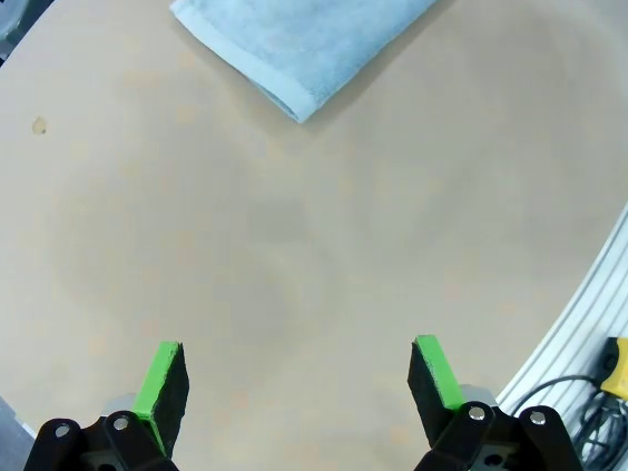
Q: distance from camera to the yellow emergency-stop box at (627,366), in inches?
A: 16.7 in
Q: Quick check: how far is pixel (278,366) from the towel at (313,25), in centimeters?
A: 29.4 cm
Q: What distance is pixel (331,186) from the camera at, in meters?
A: 0.323 m
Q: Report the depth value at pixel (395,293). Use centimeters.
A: 32.7 cm
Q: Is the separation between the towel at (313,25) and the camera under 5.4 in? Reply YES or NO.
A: NO
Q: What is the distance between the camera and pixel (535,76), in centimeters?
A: 33.1 cm
